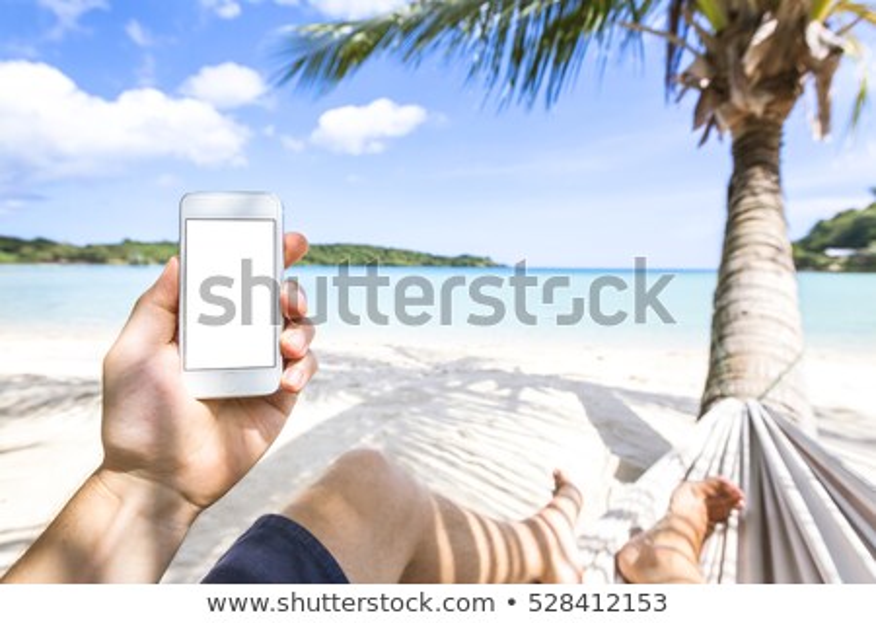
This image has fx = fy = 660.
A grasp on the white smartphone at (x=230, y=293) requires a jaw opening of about 6.0 cm.
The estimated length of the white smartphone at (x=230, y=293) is 12.2 cm.
